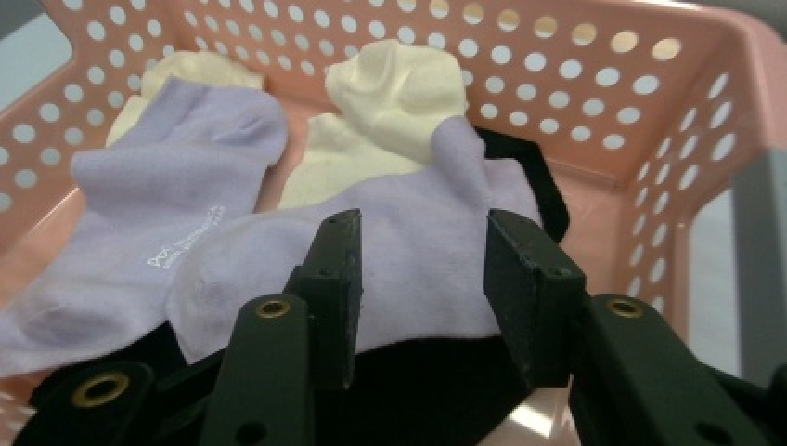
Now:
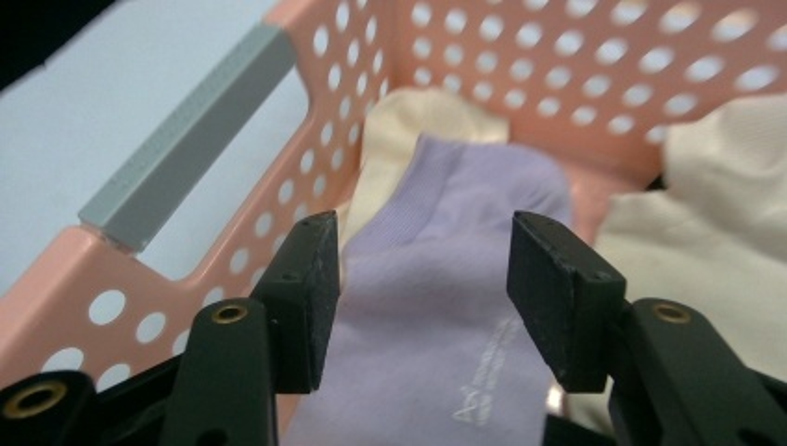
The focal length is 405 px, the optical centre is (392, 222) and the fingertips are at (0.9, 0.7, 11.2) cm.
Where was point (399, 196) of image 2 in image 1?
[143, 119]
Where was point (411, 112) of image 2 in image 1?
[185, 67]
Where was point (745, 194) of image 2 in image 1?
[363, 104]
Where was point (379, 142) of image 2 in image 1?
[152, 87]
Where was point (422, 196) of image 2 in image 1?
[163, 119]
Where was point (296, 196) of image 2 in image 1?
[63, 118]
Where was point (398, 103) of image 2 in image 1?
[176, 61]
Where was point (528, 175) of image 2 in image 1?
[250, 106]
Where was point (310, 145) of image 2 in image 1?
[74, 81]
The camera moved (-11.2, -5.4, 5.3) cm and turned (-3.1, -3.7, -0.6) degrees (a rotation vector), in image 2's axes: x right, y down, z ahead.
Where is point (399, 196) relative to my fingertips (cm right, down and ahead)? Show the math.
Same point in image 1: (143, 119)
Lens distortion: small
Without the rotation = (143, 119) rotated by (3.1, 3.7, 0.6) degrees = (175, 97)
Disparity in x = 175 - 399 = -224 px
Pixels from centre = 175 - 392 = -217 px
Depth = (focal length · move right - pixels from centre · move ahead) / disparity = (405 · (-11.2) - (-217) · 5.3) / (-224) = (-4536 - (-1150.1)) / (-224) = -3385.9 / (-224) = 15.1 cm
Right of the camera = (x - centre x) · depth / focal length = (399 - 392) · 15.1 / 405 = 0.3 cm
Down from the camera = (y - centre y) · depth / focal length = (196 - 222) · 15.1 / 405 = -1.0 cm
From the fingertips = (right, down, depth) - fingertips = (0.3, -1.0, 15.1) - (0.9, 0.7, 11.2) = (-0.6, -1.7, 3.9) cm
If I closed now, would that point be between the fingertips? no
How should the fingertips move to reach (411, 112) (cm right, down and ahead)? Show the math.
Same point in image 1: (185, 67)
Lens distortion: small
Without the rotation = (185, 67) rotated by (3.1, 3.7, 0.6) degrees = (215, 44)
Disparity in x = 215 - 411 = -196 px
Pixels from centre = 215 - 392 = -177 px
Depth = (focal length · move right - pixels from centre · move ahead) / disparity = (405 · (-11.2) - (-177) · 5.3) / (-196) = (-4536 - (-938.1)) / (-196) = -3597.9 / (-196) = 18.4 cm
Right of the camera = (x - centre x) · depth / focal length = (411 - 392) · 18.4 / 405 = 0.9 cm
Down from the camera = (y - centre y) · depth / focal length = (112 - 222) · 18.4 / 405 = -5.0 cm
From the fingertips = (right, down, depth) - fingertips = (0.9, -5.0, 18.4) - (0.9, 0.7, 11.2) = (0.0, -5.7, 7.2) cm
If I closed now, would that point be between the fingertips? no
